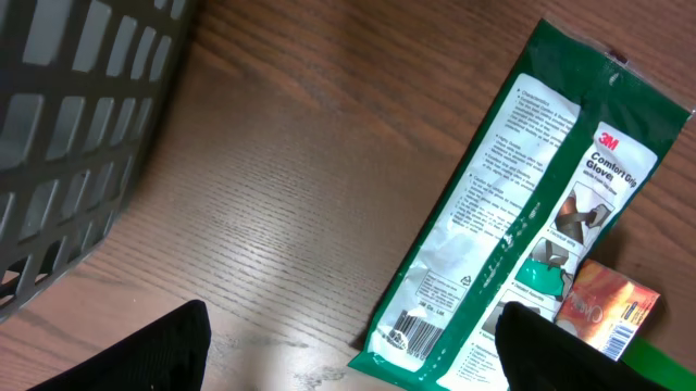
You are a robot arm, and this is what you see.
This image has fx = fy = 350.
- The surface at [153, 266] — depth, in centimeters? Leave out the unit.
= 27.4
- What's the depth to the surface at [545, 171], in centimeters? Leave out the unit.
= 25.5
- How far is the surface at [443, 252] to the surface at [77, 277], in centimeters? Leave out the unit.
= 28.5
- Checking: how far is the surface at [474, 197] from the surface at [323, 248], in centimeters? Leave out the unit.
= 12.1
